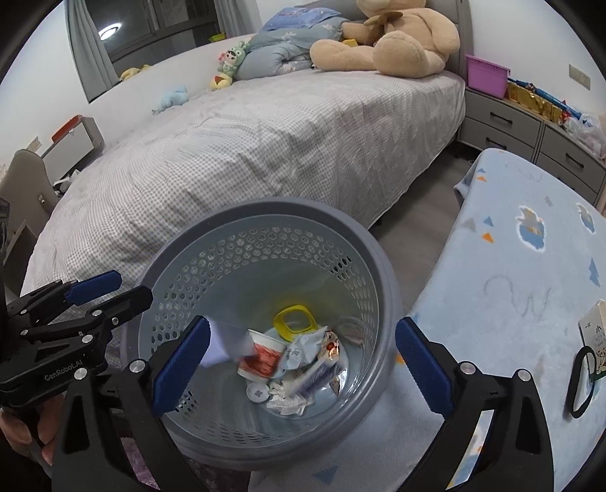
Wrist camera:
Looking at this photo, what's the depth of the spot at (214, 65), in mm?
About 1196 mm.

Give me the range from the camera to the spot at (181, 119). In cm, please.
About 58.6 cm.

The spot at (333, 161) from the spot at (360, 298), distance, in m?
About 0.294 m.

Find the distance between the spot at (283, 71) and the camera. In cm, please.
About 97.1 cm.

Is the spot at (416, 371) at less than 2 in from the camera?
Nope.

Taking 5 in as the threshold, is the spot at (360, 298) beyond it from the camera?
Yep.

